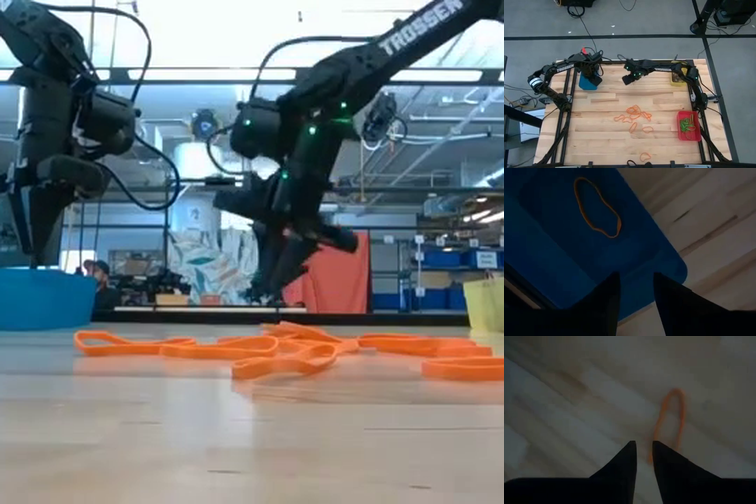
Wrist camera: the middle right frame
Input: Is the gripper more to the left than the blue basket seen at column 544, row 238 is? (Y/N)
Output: N
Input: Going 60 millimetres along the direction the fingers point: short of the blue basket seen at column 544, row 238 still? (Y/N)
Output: Y
